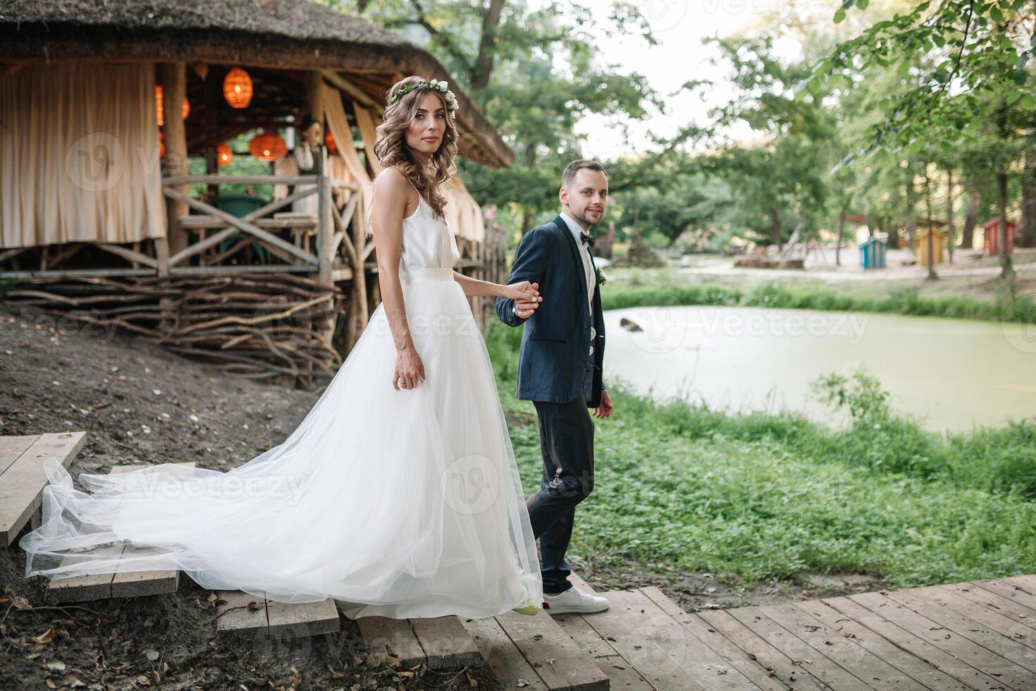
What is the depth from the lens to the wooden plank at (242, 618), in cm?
241.6
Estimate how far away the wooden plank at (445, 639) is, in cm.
244.3
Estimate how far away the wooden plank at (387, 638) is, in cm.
244.5
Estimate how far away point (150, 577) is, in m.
2.395
